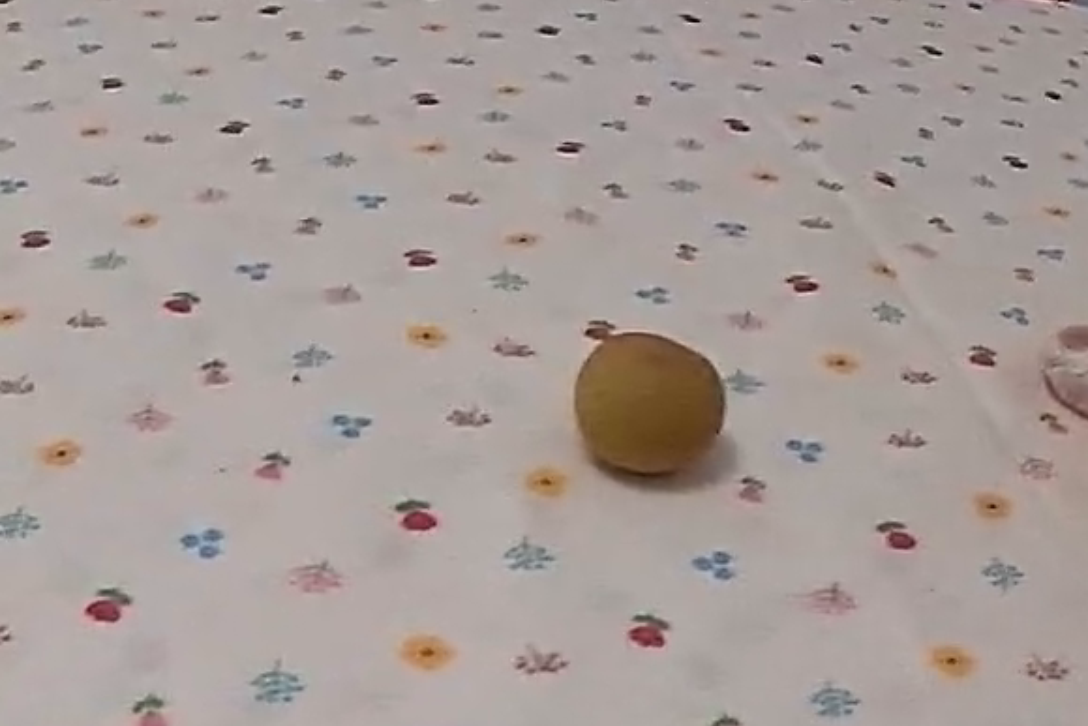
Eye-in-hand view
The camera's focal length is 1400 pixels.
Input: Looking at the kiwi seen at (642, 389), how wide is it?
Output: Approximately 0.027 m.
Input: The kiwi seen at (642, 389) is how far from the camera?
Output: Approximately 0.251 m.
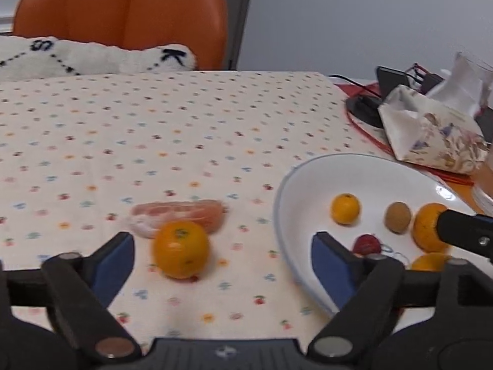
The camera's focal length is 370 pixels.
Input: Looking at the orange seen at (179, 248), how wide is it?
Output: Approximately 0.036 m.
Input: The orange seen at (179, 248) is how far from the camera?
Output: Approximately 0.222 m.
